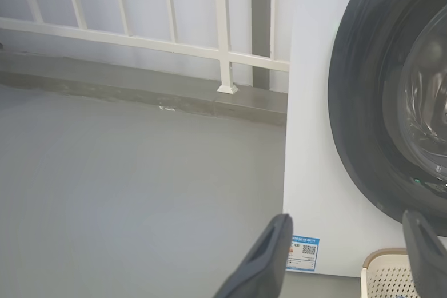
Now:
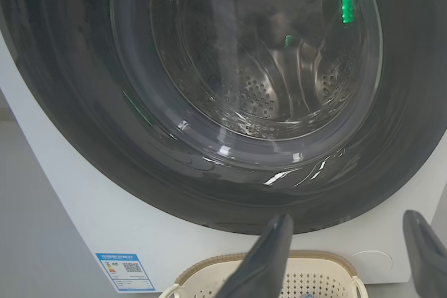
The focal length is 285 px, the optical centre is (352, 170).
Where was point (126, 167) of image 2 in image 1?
[370, 170]
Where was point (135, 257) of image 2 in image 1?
[316, 241]
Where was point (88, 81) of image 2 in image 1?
[373, 101]
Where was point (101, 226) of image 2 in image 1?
[304, 213]
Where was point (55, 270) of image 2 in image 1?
[215, 244]
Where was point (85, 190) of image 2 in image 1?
[310, 182]
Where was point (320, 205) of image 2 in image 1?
out of view
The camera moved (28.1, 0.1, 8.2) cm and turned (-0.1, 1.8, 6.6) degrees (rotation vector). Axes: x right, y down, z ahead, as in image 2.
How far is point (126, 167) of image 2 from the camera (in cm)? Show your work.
Same point in image 1: (370, 170)
Lens distortion: small
Without the rotation = (370, 170) rotated by (0.1, -1.8, -6.6) degrees = (361, 168)
Shift in x = 361 − 126 = 235 px
Pixels from centre = 361 − 352 = 9 px
Depth = (focal length × move right − pixels from centre × move ahead) ÷ shift = (285 × 28.1 − 9 × 8.2) ÷ 235 = (8008.5 − 73.8) ÷ 235 = 7934.7 ÷ 235 = 33.8 cm
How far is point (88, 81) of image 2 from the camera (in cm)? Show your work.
Same point in image 1: (373, 101)
Lens distortion: too large to triangulate
Depth by eye ≈ 28.8 cm
